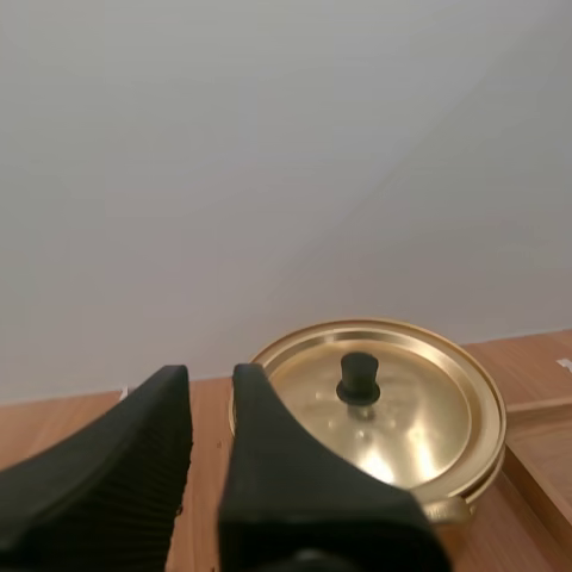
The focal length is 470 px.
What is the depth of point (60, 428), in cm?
45.6
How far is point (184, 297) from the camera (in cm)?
48.5
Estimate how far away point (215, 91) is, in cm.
41.7
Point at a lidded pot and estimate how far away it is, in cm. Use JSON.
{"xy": [389, 411], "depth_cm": 28.7}
